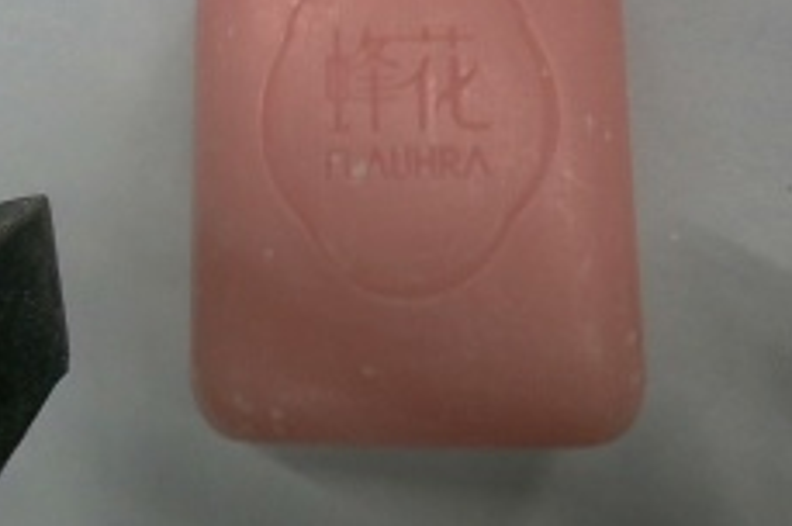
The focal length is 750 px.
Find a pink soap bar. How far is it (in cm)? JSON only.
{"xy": [416, 129], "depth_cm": 8.3}
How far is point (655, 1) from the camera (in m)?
0.11
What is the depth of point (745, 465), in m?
0.10
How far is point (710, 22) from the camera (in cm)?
11.1
